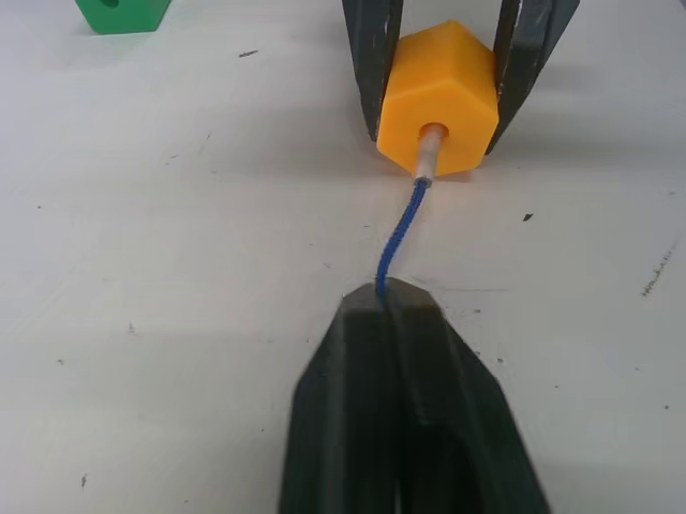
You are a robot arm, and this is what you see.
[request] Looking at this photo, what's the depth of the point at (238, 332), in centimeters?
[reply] Roughly 10.0 centimeters from the viewpoint.
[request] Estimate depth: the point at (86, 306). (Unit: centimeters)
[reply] About 10.9 centimeters from the camera.
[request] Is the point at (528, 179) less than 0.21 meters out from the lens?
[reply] Yes
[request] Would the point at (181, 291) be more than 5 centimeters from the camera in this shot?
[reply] Yes
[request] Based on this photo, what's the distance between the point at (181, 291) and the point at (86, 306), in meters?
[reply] They're about 0.026 meters apart.
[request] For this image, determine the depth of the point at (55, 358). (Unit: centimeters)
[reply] The depth is 10.3 centimeters.
